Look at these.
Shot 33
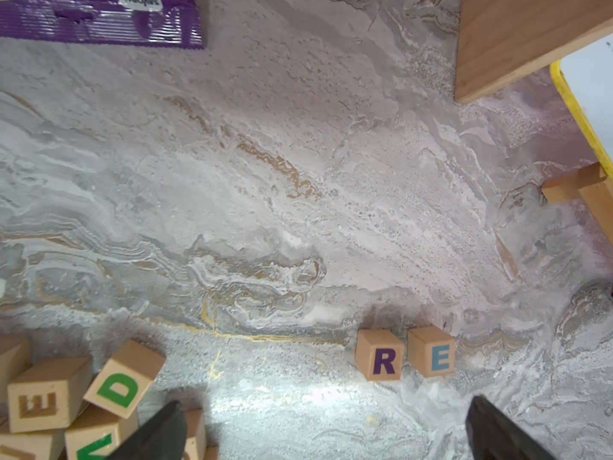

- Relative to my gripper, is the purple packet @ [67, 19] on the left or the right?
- left
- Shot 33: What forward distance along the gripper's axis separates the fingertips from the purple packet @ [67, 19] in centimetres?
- 14.7 cm
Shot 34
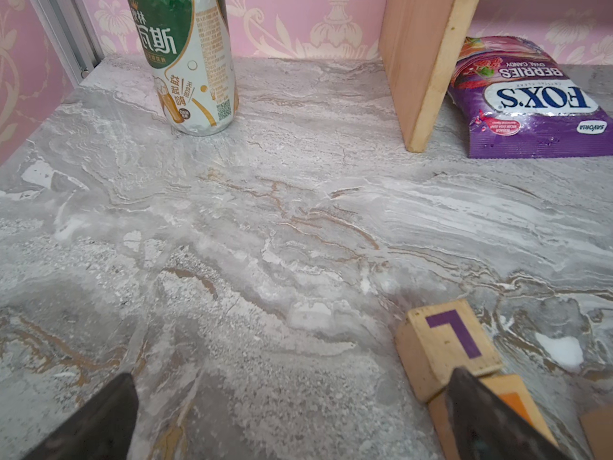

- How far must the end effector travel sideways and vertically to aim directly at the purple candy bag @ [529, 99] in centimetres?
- right by 19.3 cm, then up by 4.4 cm
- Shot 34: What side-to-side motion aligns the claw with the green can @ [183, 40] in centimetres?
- left by 7.4 cm
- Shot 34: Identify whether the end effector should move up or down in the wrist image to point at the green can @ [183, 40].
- up
